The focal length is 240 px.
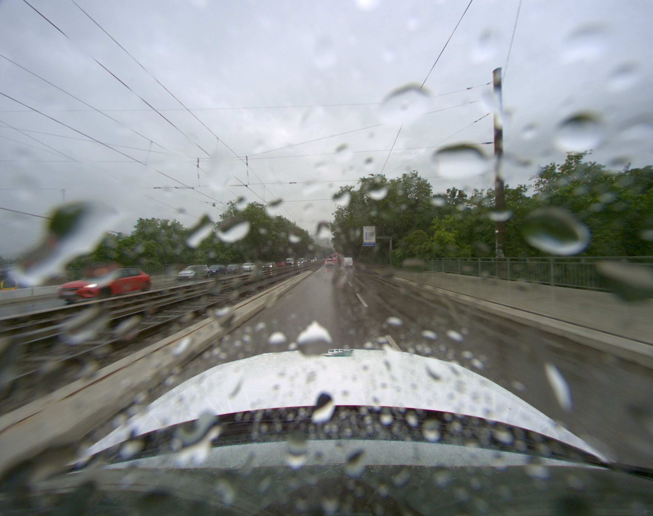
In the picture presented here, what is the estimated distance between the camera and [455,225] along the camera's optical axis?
26.5 m

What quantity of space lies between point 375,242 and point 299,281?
24.6m

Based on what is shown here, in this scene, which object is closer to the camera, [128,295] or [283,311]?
[283,311]

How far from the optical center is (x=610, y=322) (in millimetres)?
4701

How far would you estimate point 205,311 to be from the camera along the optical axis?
6.86 meters

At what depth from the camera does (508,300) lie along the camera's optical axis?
724 centimetres

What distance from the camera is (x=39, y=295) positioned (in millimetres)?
13487

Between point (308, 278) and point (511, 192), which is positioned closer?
point (308, 278)

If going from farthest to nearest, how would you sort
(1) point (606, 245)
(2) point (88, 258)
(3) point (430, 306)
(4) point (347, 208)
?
(4) point (347, 208)
(2) point (88, 258)
(1) point (606, 245)
(3) point (430, 306)

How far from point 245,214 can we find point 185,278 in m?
32.5

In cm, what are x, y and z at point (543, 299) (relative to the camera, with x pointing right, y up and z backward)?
(618, -122, -712)

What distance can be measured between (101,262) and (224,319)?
3327 cm

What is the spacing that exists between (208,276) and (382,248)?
1032 inches

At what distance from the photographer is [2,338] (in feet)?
15.9

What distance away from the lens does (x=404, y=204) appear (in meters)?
38.9

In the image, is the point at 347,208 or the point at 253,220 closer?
the point at 347,208

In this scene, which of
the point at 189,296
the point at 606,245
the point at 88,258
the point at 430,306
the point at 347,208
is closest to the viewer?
the point at 430,306

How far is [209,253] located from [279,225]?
26.3m

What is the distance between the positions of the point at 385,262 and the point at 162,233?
6571 cm

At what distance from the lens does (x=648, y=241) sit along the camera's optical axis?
21769 mm

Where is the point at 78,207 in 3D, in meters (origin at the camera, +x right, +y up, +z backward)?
(-37.33, 7.14, -36.08)

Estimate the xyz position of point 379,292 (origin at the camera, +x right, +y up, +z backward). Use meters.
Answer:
(7.70, -5.59, -38.55)

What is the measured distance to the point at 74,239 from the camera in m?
35.8
